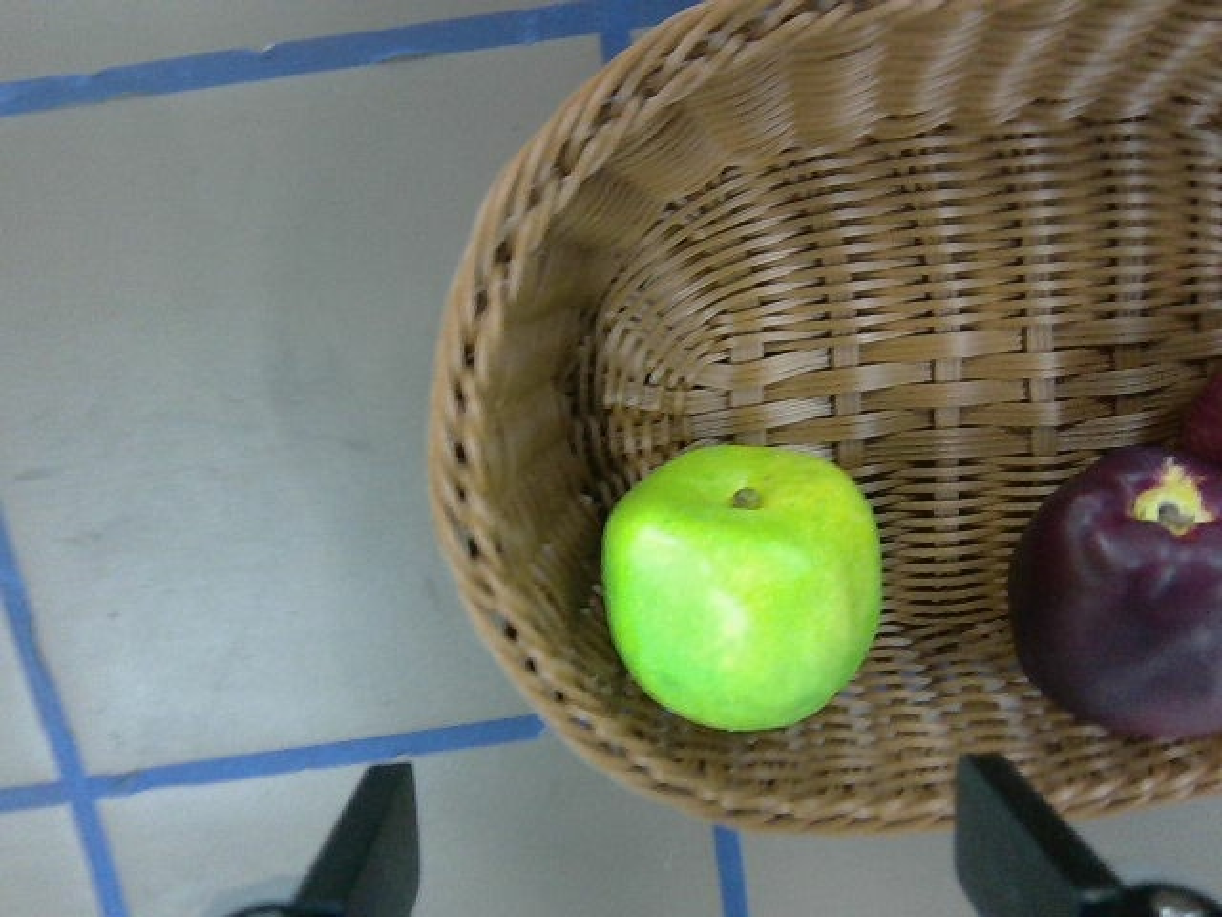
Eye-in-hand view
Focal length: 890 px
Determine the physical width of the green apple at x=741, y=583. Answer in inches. 3.1in
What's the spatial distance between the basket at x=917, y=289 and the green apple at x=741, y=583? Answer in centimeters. 11.9cm
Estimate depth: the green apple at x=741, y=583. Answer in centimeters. 23.5cm
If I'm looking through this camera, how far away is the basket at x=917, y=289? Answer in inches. 11.2in
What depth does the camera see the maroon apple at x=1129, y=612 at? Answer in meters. 0.249m
